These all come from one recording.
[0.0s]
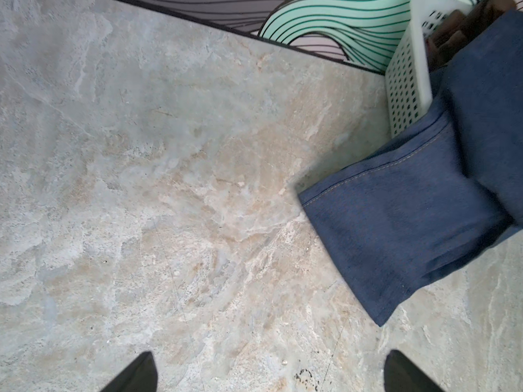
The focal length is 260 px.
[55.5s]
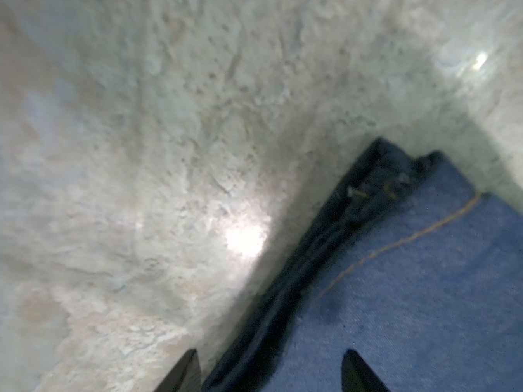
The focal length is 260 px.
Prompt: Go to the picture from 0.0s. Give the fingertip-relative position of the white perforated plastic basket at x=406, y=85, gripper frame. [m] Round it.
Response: right by 0.18, up by 0.07, forward by 0.32

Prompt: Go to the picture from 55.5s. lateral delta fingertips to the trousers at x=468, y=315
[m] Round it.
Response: right by 0.08

